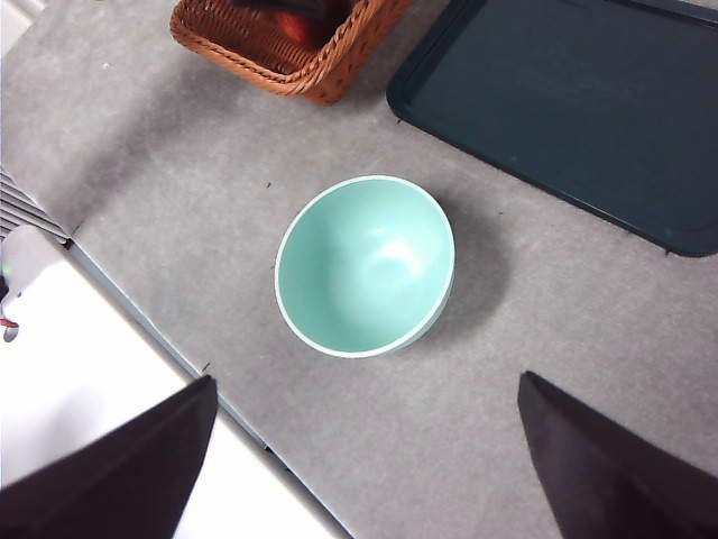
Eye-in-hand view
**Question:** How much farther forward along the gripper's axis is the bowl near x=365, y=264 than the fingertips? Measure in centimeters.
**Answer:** 24.1 centimeters

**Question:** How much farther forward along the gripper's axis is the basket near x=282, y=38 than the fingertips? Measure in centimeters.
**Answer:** 42.0 centimeters

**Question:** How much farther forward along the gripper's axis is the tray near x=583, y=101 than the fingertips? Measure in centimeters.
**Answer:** 27.0 centimeters

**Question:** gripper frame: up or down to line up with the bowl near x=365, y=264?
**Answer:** down

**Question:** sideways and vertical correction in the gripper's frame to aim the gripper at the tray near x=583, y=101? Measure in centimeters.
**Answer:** right 15.1 centimeters, then up 5.2 centimeters

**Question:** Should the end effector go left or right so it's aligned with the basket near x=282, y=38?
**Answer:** left

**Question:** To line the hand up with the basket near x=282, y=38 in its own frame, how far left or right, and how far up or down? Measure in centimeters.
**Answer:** left 8.1 centimeters, then up 10.0 centimeters

